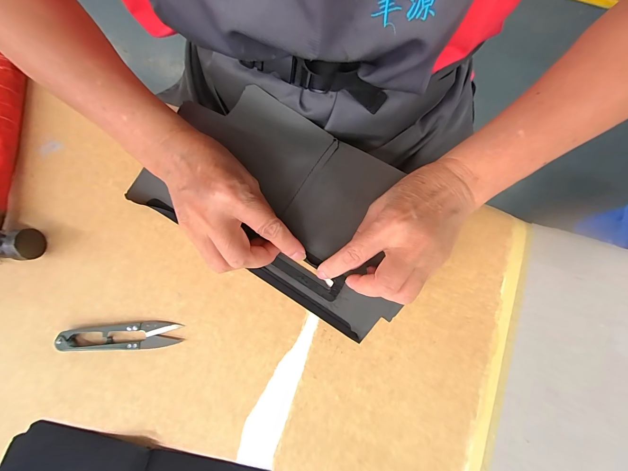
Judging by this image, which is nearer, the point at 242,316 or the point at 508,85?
the point at 242,316

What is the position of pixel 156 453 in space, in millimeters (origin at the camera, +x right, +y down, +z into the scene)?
(-130, 180, 233)

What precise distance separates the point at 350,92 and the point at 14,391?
0.413m

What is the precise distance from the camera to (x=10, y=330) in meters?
0.258

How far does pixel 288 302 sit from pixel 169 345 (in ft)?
0.369

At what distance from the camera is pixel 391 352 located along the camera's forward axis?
254mm

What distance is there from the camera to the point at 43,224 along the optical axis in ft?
0.907

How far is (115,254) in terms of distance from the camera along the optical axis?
0.274 m

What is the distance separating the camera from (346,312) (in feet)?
0.853

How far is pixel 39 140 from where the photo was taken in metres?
0.292

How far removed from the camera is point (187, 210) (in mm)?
216

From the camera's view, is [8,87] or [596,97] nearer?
[596,97]

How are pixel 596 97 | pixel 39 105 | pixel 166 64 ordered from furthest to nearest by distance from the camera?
1. pixel 166 64
2. pixel 39 105
3. pixel 596 97

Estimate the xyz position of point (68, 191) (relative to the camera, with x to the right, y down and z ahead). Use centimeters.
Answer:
(-24.7, -4.5, 28.4)

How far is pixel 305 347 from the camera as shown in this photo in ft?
0.835

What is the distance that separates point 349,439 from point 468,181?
0.789 feet

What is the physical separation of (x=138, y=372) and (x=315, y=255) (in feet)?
0.619

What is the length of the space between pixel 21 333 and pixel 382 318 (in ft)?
1.080

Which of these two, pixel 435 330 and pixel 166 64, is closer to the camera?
pixel 435 330

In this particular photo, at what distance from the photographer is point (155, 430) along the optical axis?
9.46 inches

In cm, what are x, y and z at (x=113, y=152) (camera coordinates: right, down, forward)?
(-20.4, -8.5, 28.7)

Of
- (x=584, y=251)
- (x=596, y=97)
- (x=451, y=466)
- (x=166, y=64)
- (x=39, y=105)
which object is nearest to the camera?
(x=596, y=97)

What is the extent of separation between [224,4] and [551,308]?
0.361 m
